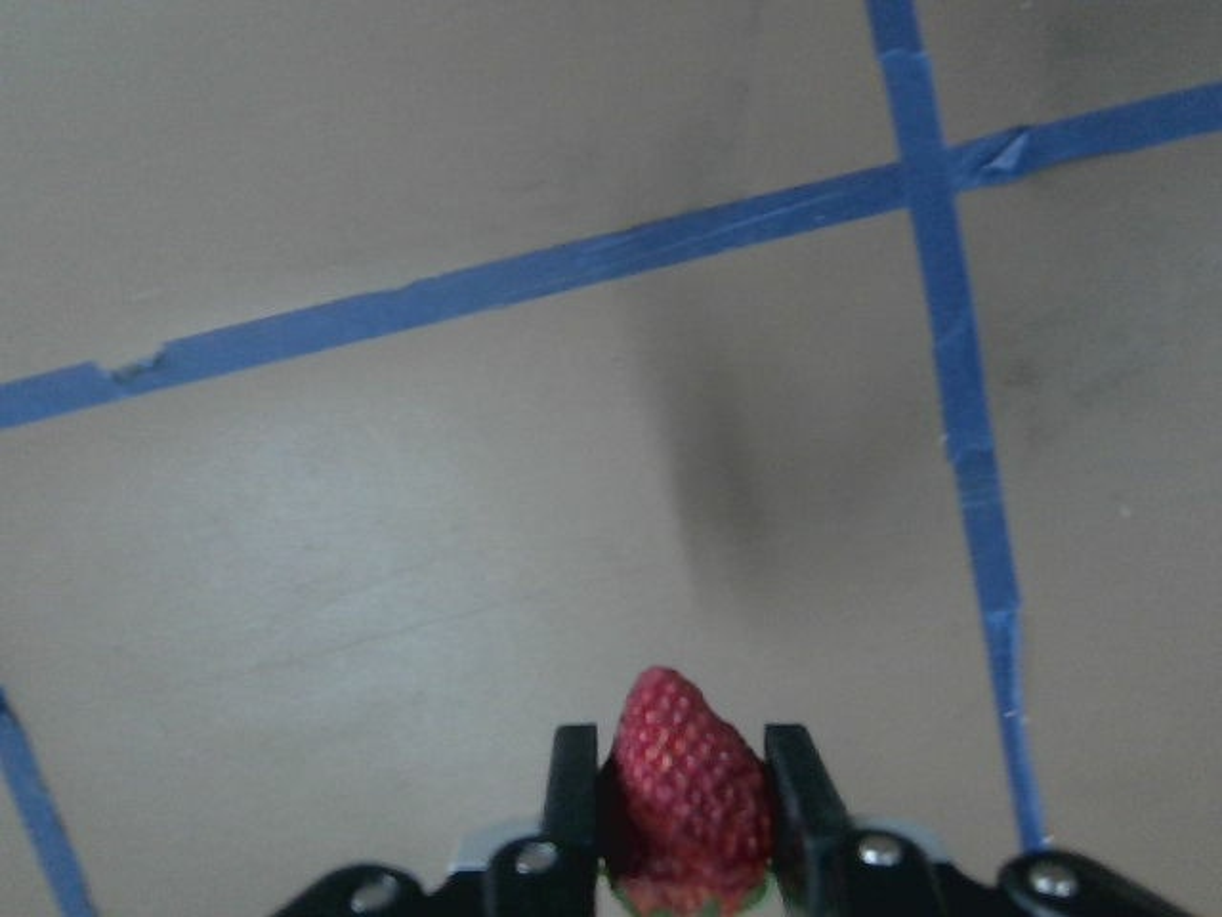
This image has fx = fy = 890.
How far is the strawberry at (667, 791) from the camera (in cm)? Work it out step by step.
Physical size ≈ 2.6 cm
Endpoints: (600, 791), (768, 791)
Size in pixels = 768 − 600 = 168 px
Depth = focal length × physical size ÷ size in pixels = 890 × 2.6 ÷ 168 = 13.8 cm
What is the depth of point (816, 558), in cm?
20.8
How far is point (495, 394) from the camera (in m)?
0.202
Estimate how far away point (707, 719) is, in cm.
14.3
